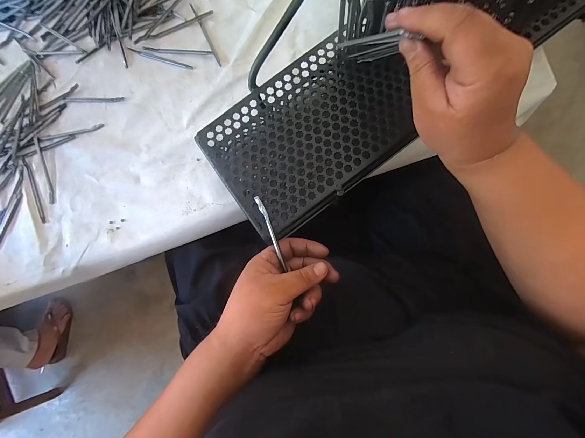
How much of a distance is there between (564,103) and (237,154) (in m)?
1.089

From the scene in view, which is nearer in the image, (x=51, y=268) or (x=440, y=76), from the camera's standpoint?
(x=440, y=76)

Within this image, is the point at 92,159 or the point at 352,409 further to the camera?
the point at 92,159

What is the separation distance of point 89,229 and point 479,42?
1.707 ft

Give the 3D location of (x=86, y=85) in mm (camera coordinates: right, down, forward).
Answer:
(-343, -223, 431)

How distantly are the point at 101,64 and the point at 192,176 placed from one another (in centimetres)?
25.3

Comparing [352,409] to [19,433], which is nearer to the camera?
[352,409]

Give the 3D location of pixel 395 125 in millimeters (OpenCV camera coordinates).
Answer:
(108, -98, 271)

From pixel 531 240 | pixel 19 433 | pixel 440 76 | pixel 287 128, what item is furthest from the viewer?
pixel 19 433

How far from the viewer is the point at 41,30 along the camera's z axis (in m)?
0.448

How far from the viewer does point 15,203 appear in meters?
0.430

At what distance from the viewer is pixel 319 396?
0.573ft

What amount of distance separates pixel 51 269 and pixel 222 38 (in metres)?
0.454

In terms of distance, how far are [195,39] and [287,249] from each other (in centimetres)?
37.4

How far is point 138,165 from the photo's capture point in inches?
16.16

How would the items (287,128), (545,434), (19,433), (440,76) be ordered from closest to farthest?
(545,434) → (440,76) → (287,128) → (19,433)

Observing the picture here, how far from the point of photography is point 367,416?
0.519 feet

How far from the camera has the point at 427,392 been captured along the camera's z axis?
163mm

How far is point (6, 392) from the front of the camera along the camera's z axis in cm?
81.9

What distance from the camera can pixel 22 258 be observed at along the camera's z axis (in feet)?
1.380

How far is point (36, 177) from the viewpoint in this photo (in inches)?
16.91

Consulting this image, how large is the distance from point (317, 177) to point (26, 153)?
1.622ft

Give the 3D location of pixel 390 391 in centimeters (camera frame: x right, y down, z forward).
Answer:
(6.3, 11.1, 16.7)
